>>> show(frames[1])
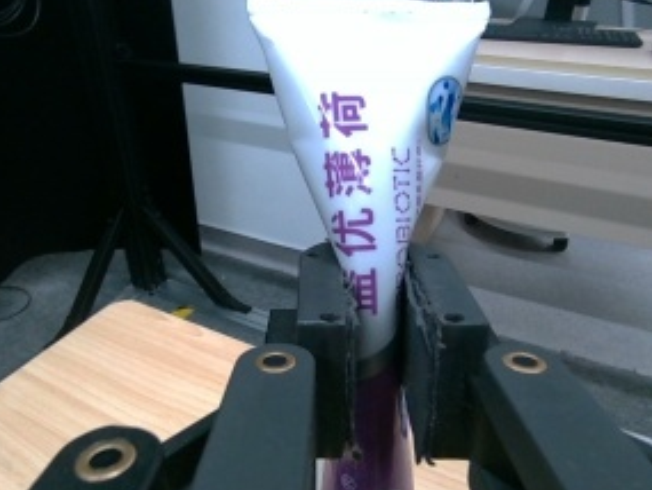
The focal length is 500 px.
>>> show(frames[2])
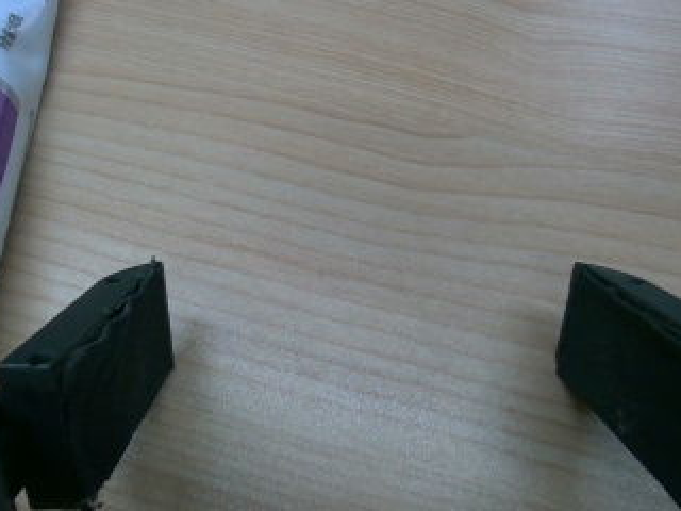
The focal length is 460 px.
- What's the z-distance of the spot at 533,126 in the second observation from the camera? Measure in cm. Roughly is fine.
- 14 cm
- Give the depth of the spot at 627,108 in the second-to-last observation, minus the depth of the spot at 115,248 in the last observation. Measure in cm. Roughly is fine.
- 91 cm
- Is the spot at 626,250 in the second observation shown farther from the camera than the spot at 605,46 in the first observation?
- no
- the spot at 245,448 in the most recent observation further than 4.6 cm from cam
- yes
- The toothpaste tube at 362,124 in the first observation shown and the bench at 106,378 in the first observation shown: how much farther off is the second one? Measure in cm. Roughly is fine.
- 39 cm
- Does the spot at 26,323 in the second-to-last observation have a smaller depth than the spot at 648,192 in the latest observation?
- no
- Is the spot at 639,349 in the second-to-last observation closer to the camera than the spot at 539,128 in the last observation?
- no
